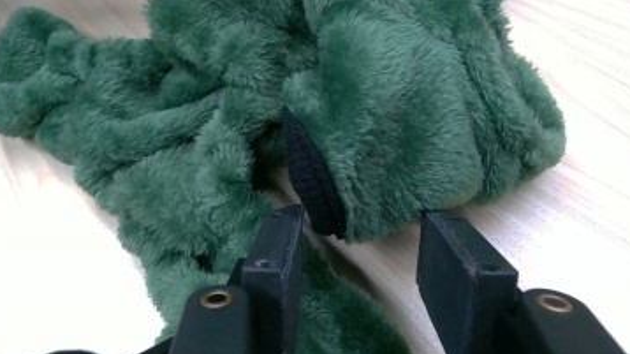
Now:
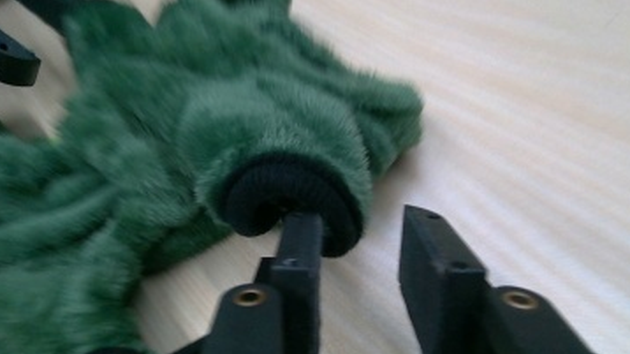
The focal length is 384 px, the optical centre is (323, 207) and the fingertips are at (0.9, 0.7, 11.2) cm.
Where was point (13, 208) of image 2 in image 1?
[130, 100]
